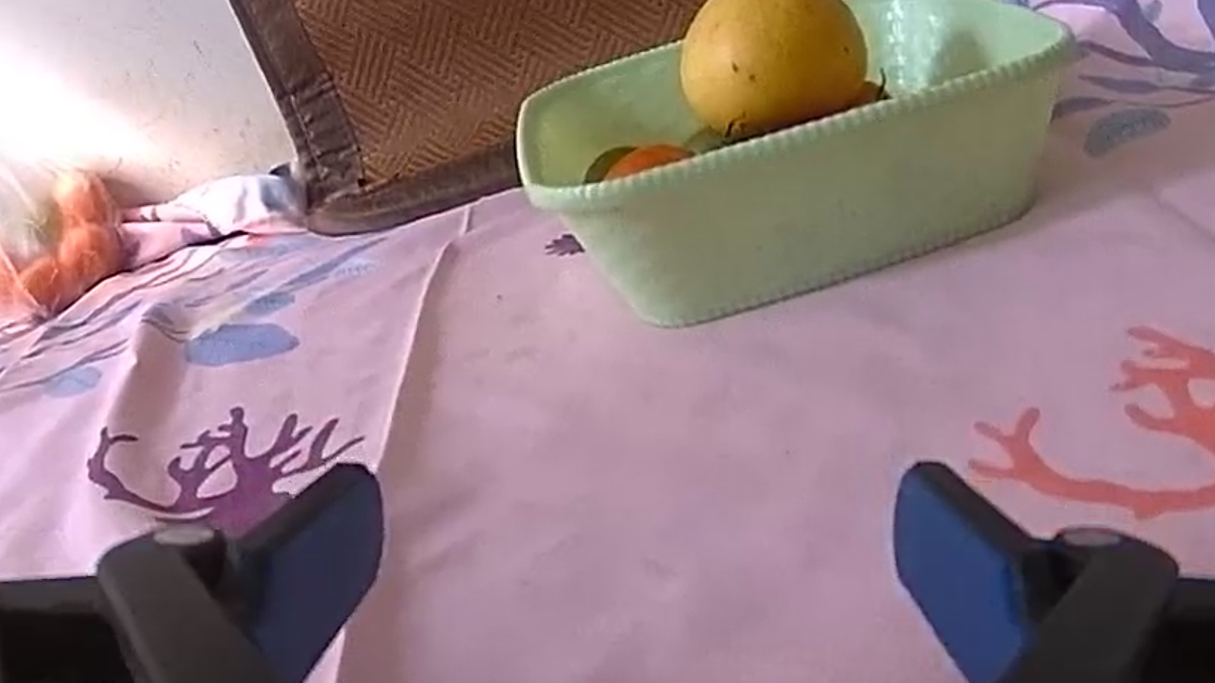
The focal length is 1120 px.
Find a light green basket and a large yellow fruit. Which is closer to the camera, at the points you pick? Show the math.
Light green basket: pixel (752, 223), depth: about 30.9 cm
Large yellow fruit: pixel (770, 48), depth: about 35.3 cm
Comparison: 30.9 < 35.3
Closer: light green basket
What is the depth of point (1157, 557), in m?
0.087
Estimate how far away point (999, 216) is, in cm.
32.6
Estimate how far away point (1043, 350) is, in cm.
26.2
